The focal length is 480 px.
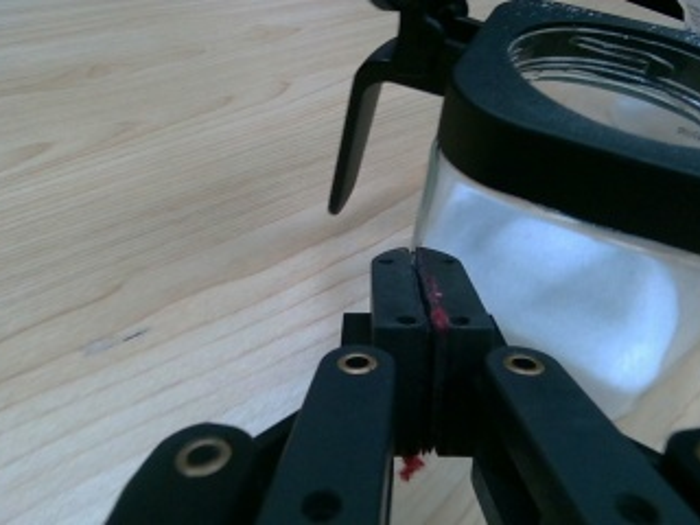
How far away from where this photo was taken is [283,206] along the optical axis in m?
0.19

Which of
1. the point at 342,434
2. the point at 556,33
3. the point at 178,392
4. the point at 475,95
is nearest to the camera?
the point at 342,434

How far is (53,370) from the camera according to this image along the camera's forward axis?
0.435ft

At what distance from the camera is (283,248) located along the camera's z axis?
0.559 ft

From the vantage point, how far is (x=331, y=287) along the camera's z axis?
0.16 m

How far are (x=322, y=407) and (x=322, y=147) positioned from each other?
0.558 feet

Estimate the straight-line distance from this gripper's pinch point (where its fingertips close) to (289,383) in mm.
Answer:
45

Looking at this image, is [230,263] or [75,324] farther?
[230,263]

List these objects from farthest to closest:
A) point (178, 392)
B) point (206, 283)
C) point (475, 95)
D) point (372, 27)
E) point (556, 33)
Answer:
1. point (372, 27)
2. point (206, 283)
3. point (178, 392)
4. point (556, 33)
5. point (475, 95)

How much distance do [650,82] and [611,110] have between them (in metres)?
0.01

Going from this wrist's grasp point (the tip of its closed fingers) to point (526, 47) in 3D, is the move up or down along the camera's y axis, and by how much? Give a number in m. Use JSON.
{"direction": "up", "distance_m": 0.057}

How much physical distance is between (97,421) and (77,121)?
0.498ft

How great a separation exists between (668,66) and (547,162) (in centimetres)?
5.8

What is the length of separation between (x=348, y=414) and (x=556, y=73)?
0.322 feet

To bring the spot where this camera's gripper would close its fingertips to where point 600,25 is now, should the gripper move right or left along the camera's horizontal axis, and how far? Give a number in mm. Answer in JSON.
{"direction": "right", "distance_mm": 46}

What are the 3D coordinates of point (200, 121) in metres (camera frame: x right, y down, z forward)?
(-0.070, -0.066, 0.224)

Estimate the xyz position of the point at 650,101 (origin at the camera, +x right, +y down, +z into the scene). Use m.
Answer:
(0.072, -0.039, 0.111)

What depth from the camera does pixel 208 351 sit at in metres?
0.14

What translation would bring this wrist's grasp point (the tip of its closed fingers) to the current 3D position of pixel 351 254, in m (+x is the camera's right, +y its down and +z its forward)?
(-0.013, -0.010, 0.057)

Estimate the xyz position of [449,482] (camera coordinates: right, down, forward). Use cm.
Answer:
(2.5, 5.5, 11.8)

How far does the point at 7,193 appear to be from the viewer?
181 mm

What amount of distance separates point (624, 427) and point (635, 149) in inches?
3.53

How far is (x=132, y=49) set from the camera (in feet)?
0.89

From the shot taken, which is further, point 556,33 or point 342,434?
point 556,33

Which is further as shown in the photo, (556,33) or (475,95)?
(556,33)

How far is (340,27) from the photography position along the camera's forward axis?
315mm

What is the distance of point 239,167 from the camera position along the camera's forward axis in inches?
7.94
